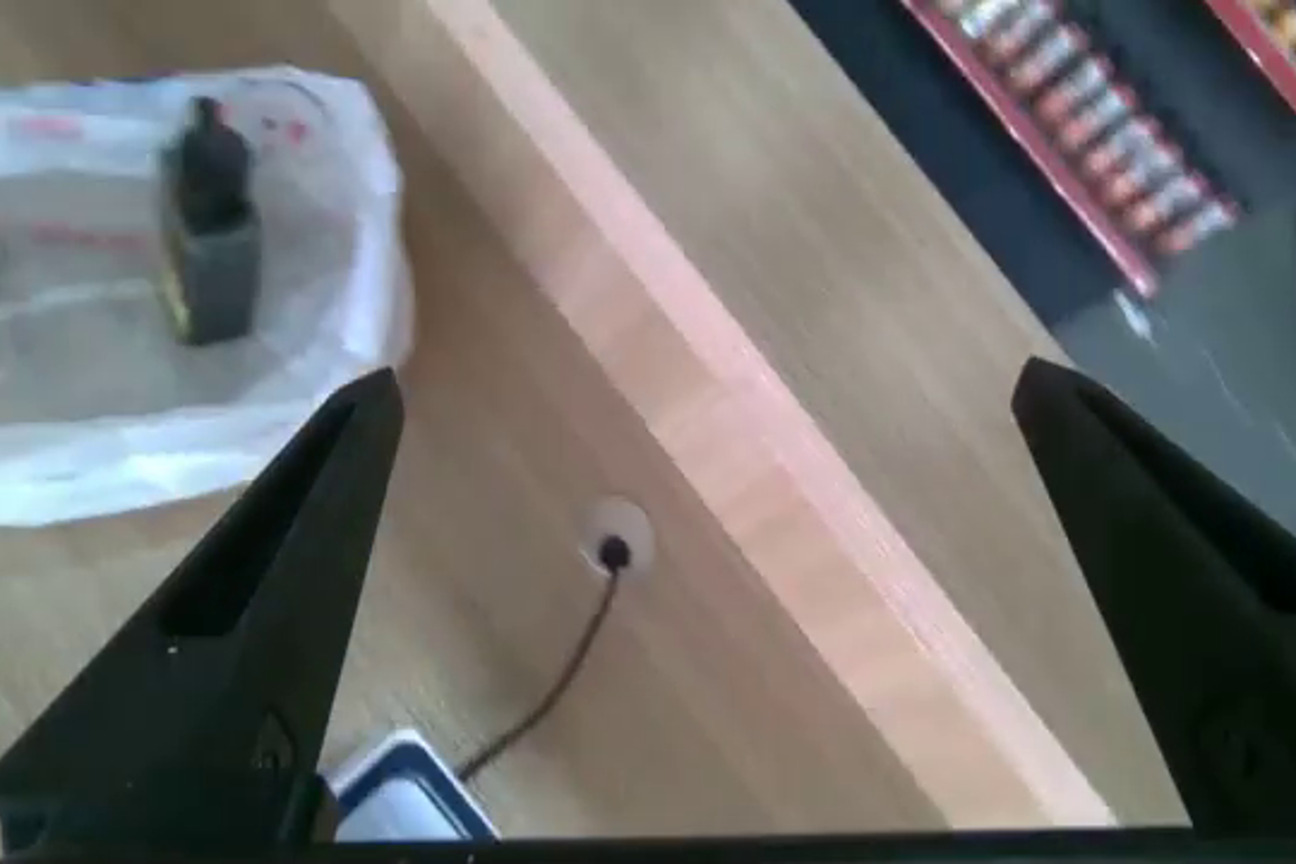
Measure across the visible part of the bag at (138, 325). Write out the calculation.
True span ≈ 20.5 cm
Edge pixels: (121, 82), (152, 505)
Span in pixels = √((152 - 121)² + (505 - 82)²) = 424 px
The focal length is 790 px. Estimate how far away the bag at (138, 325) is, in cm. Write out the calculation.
Distance = focal length × true span / span in pixels = 790 × 20.5 / 424 = 38.2 cm
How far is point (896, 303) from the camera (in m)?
0.34
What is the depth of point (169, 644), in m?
0.07
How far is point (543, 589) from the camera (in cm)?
49.5
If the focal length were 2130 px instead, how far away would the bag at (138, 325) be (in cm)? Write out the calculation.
Distance = focal length × true span / span in pixels = 2130 × 20.5 / 424 = 103.0 cm
